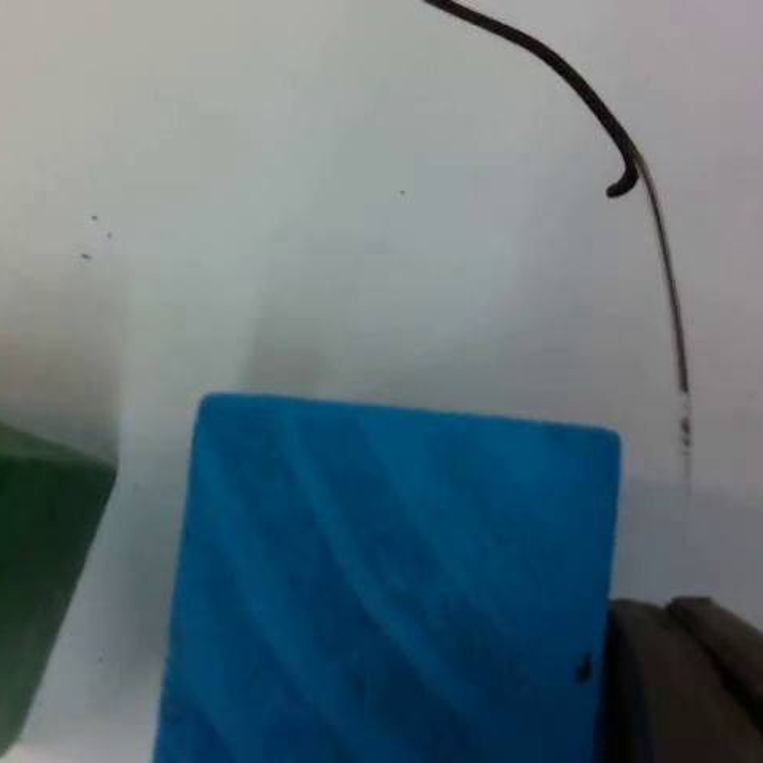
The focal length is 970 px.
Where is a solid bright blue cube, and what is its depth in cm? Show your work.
Pixel: (391, 588)
Edge pixels: (179, 576), (604, 615)
Size in the image = sqrt((604 - 179)**2 + (615 - 576)**2) = 427 px
Physical size ~ 4.8 cm
Distance from the camera = focal length * physical size / size in the image = 970 * 4.8 / 427 = 10.9 cm
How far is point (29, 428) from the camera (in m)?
0.173
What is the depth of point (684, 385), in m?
0.160
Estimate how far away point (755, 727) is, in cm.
8.9
